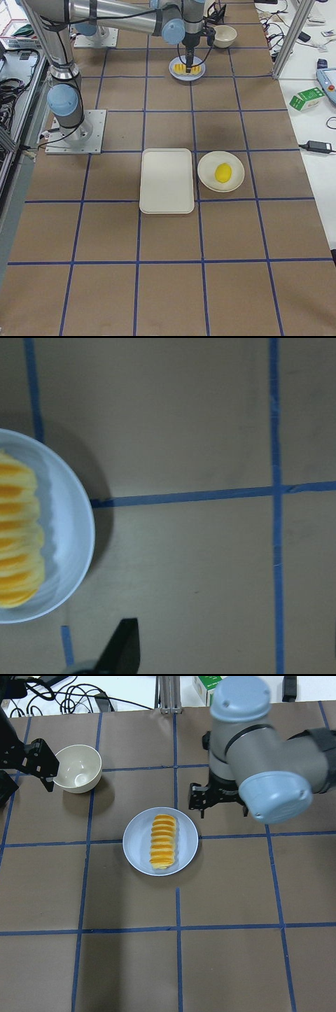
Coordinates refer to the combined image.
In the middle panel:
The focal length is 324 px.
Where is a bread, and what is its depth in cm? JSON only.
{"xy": [11, 535], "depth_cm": 31.0}
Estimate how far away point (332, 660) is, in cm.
38.8
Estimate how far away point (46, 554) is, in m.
0.36
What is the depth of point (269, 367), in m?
0.33
